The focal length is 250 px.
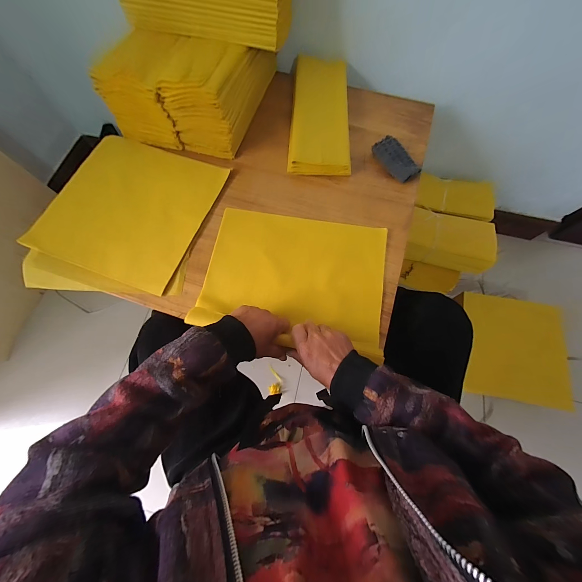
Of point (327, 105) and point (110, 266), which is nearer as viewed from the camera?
point (110, 266)

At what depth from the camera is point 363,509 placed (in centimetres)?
19.1

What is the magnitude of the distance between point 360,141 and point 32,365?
125.3 cm

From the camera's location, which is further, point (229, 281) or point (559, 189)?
point (559, 189)

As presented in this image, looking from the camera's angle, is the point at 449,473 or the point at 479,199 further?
the point at 479,199

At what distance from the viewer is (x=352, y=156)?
1.809ft

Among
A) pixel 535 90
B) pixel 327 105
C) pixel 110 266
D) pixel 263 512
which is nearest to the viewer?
pixel 263 512

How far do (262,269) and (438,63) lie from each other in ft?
3.225

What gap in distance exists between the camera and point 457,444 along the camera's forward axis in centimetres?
26.2

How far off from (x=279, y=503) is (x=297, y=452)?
0.074m

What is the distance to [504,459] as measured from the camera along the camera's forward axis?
241 millimetres

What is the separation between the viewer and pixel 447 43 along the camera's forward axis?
80.4 cm

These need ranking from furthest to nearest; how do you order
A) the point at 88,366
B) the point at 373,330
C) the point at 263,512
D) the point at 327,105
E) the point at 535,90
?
the point at 88,366 → the point at 535,90 → the point at 327,105 → the point at 373,330 → the point at 263,512

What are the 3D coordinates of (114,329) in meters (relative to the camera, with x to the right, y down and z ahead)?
(-0.672, 0.145, 0.952)

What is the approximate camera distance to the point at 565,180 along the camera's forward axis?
2.609 ft

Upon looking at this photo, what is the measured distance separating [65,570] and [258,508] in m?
0.125

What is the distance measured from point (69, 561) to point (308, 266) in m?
0.411

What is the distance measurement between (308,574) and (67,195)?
0.703 meters

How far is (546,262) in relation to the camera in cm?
105.4

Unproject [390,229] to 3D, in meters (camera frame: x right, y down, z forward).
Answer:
(0.195, -0.121, 0.489)

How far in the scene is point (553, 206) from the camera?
33.76 inches

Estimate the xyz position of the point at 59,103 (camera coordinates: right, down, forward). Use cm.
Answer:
(-87.3, -70.7, 94.2)

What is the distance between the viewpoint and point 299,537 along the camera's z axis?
0.570 ft
